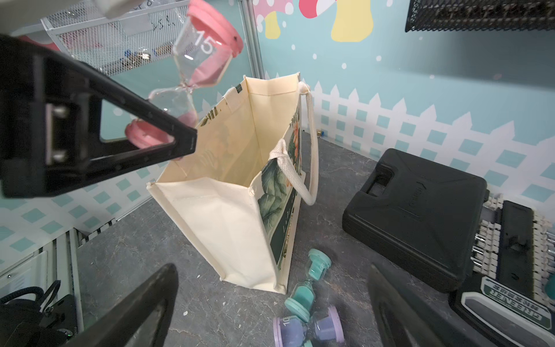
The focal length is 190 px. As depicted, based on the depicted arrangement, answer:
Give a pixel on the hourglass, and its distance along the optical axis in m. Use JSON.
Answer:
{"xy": [195, 81], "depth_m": 0.144}

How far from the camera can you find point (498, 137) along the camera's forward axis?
377 millimetres

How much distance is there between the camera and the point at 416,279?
0.34 m

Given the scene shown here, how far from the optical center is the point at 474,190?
0.37 meters

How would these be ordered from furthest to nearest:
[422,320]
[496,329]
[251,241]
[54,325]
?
1. [54,325]
2. [496,329]
3. [251,241]
4. [422,320]

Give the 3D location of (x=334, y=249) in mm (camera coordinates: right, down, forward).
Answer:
(127, 155, 397)

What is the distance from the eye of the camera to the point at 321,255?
1.153 feet

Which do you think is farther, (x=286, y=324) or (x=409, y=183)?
(x=409, y=183)

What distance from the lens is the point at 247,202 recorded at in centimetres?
20.1

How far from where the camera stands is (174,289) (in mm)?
94

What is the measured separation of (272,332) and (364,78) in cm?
56.0

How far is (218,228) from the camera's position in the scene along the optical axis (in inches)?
9.79

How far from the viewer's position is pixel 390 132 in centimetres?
52.8

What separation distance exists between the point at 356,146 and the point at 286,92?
1.183 feet

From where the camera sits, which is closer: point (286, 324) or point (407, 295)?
point (407, 295)

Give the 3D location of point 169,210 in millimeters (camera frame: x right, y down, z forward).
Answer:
(-121, 46, 227)

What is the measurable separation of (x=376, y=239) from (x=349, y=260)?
6.5cm

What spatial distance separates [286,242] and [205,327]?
0.19 m

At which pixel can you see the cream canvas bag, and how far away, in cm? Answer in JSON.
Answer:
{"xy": [222, 216], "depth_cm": 22.9}
